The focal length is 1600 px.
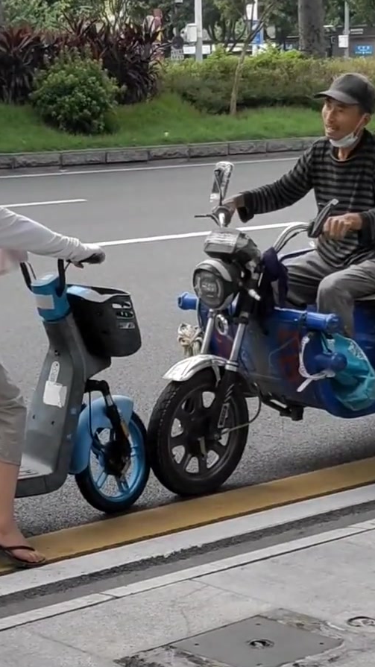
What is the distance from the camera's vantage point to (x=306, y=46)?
29.6m

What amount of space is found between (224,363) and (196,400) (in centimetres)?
20

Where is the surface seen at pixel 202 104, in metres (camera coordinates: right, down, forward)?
(0.25, -3.90, 27.29)

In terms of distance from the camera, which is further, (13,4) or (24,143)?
(13,4)

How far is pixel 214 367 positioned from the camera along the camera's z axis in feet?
21.3

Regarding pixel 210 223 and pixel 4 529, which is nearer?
pixel 4 529

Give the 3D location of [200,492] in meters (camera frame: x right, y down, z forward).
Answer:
(0.05, 0.66, 6.61)

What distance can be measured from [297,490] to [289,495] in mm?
104

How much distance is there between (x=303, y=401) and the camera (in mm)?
6857

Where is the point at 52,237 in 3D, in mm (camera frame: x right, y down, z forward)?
(-466, -332, 5501)

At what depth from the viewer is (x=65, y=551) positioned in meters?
5.90

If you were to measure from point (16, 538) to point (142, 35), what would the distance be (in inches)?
841

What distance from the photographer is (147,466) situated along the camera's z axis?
6408mm

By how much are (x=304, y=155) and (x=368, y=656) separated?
10.5 ft

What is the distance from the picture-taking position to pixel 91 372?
5966mm

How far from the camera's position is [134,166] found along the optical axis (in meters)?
22.5

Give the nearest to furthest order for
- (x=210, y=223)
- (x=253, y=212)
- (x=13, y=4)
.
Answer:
(x=253, y=212), (x=210, y=223), (x=13, y=4)

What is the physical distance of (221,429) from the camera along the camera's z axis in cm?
664

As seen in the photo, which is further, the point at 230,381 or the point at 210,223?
the point at 210,223

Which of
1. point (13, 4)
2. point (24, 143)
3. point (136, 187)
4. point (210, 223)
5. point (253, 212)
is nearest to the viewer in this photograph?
point (253, 212)

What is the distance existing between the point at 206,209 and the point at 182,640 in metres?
11.7

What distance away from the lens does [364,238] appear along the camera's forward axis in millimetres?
6985

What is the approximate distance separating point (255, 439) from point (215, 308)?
1262 mm
